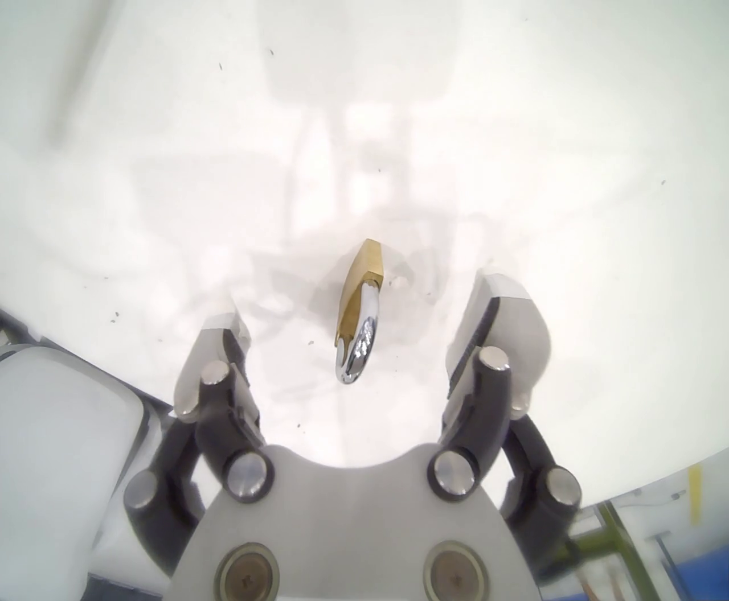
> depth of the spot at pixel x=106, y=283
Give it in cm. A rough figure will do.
15 cm
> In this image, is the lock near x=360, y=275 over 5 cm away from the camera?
yes
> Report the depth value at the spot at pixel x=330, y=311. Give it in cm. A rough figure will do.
16 cm
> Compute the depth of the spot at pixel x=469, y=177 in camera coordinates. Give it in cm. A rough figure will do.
12 cm
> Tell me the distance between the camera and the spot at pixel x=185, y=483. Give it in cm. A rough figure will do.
7 cm
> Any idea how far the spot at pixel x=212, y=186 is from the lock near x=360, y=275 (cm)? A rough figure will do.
8 cm
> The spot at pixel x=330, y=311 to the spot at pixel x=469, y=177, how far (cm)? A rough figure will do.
10 cm
